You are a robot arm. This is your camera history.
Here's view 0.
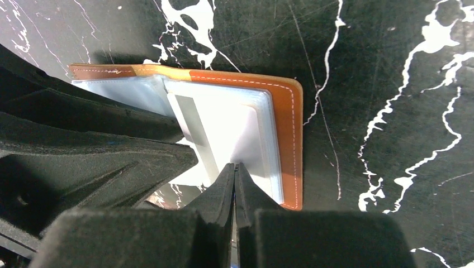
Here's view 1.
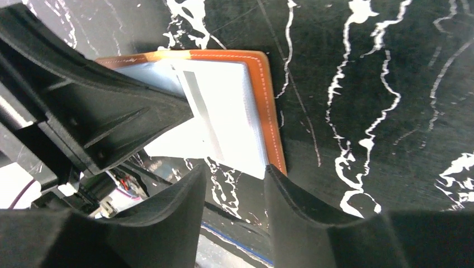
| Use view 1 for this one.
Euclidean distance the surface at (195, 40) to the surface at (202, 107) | 45mm |
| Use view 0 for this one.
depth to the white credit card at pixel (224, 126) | 131mm |
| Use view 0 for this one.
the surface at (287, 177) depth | 142mm |
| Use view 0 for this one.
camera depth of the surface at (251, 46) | 105mm |
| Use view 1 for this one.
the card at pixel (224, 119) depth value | 168mm |
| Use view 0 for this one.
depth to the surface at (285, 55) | 101mm |
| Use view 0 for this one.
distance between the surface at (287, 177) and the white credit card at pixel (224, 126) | 48mm |
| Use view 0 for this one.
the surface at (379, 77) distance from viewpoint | 90mm |
